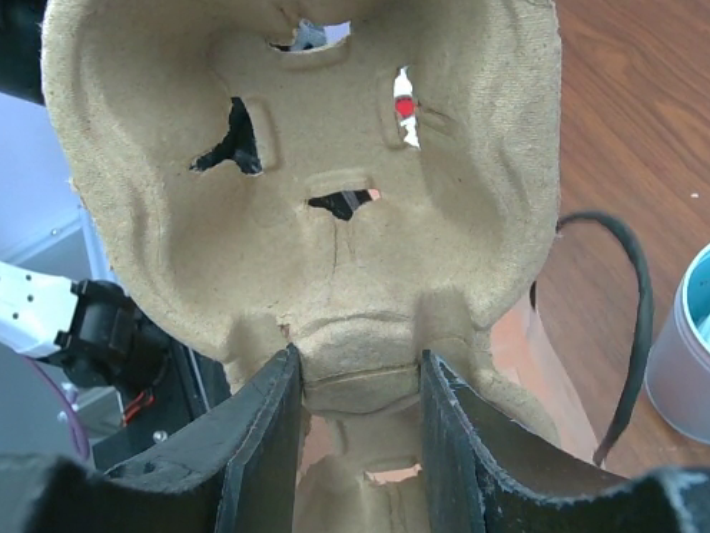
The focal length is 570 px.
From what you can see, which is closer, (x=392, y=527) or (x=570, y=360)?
(x=392, y=527)

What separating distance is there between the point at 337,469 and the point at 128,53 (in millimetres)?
124

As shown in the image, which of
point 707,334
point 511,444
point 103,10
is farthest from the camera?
point 707,334

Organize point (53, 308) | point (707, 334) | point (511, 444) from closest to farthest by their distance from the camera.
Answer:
point (511, 444), point (707, 334), point (53, 308)

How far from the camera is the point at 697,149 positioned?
55.5cm

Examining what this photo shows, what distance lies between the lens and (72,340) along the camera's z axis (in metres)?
0.480

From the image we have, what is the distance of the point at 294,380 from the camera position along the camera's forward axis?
0.128 m

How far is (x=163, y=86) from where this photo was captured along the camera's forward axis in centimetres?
13.1

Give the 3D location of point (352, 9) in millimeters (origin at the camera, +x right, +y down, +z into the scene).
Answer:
(0, -56, 126)

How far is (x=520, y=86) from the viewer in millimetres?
110

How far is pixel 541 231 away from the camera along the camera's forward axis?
0.409ft

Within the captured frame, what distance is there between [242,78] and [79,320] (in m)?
0.415

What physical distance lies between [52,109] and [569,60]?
660 mm

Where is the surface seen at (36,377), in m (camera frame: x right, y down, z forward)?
(-0.381, 0.133, 0.669)

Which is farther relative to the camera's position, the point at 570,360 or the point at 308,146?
the point at 570,360

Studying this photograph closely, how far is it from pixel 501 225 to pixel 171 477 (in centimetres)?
8.7

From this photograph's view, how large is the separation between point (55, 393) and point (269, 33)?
640mm

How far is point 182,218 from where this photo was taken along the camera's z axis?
138 millimetres

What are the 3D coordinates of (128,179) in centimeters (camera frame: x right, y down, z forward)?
(-5.0, -1.9, 12.5)

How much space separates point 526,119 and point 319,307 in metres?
0.066

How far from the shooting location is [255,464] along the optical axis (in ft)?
0.274

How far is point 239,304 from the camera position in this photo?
0.148m

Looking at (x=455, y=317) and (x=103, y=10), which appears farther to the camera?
(x=455, y=317)
